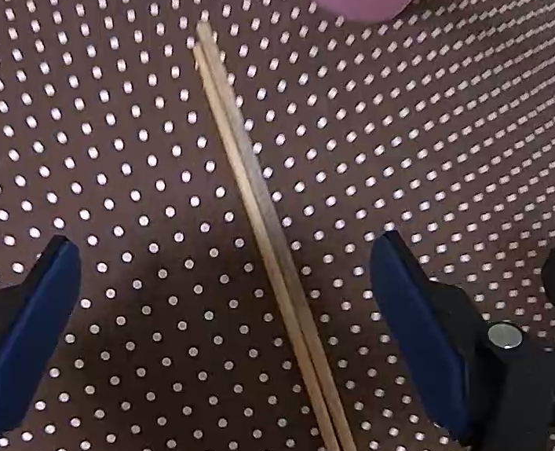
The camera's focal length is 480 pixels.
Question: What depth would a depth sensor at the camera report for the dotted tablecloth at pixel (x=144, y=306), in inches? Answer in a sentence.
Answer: The range from the camera to the dotted tablecloth at pixel (x=144, y=306) is 7.8 inches.

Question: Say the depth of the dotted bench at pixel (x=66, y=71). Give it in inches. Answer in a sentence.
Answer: In camera coordinates, the dotted bench at pixel (x=66, y=71) has a depth of 7.9 inches.

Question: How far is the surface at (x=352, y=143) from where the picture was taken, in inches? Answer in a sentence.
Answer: The range from the camera to the surface at (x=352, y=143) is 9.2 inches.

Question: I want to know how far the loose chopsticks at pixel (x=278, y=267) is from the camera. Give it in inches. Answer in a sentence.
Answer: Measured from the camera, the loose chopsticks at pixel (x=278, y=267) are 8.4 inches away.

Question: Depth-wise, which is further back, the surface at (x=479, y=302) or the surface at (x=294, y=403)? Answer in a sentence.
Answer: Of the surface at (x=479, y=302) and the surface at (x=294, y=403), the camera is farther from the surface at (x=479, y=302).

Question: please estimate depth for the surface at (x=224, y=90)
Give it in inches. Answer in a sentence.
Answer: From where the picture was taken, the surface at (x=224, y=90) is about 8.5 inches away.

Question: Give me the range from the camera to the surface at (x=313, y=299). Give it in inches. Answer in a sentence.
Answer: The surface at (x=313, y=299) has a depth from the camera of 8.6 inches.

